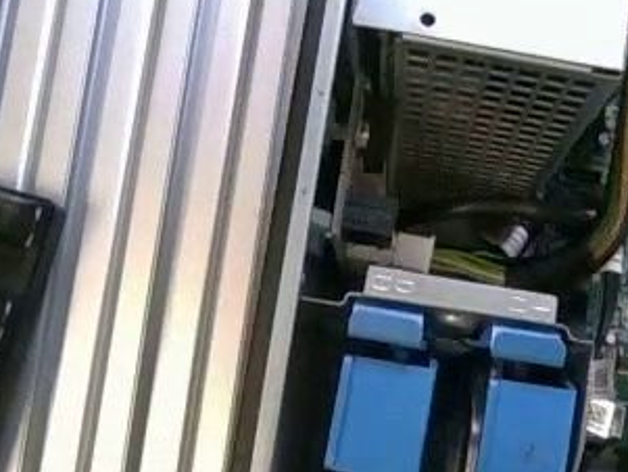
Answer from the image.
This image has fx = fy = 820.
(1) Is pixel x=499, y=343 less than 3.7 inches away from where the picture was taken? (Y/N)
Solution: N
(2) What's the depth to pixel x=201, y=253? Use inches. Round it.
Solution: 14 inches
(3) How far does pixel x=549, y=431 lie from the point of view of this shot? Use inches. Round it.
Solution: 7 inches
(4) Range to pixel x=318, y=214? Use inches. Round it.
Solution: 8 inches
